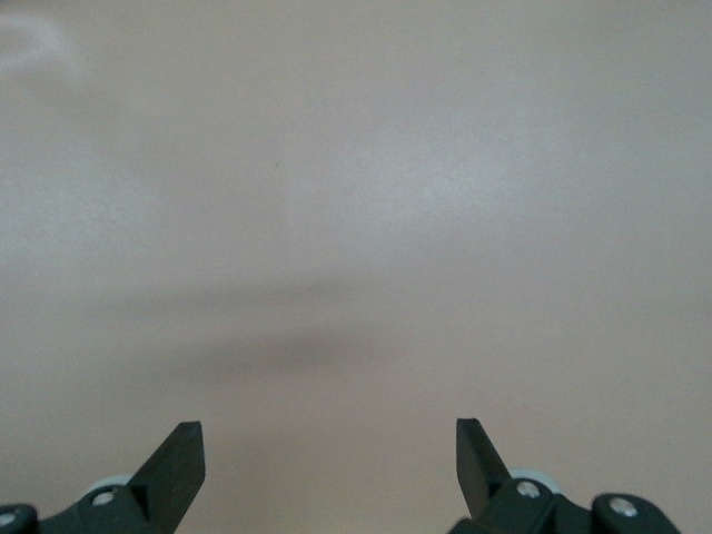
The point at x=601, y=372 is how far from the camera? Approximately 62.0 cm.
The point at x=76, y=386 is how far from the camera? Approximately 63.7 cm.
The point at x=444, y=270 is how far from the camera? Approximately 61.1 cm.
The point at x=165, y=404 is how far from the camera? Approximately 63.6 cm.
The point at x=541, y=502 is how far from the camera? Approximately 9.9 cm.
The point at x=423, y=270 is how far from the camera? Approximately 61.2 cm.
